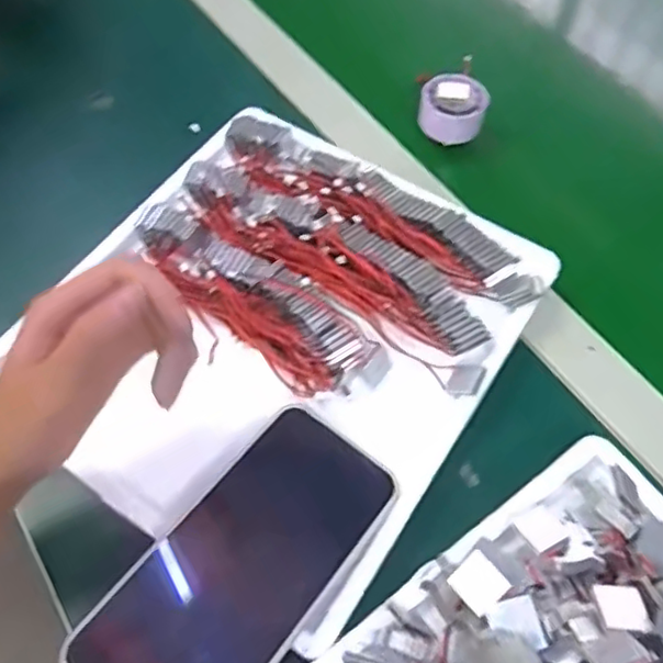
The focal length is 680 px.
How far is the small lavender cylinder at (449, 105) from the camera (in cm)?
51.7
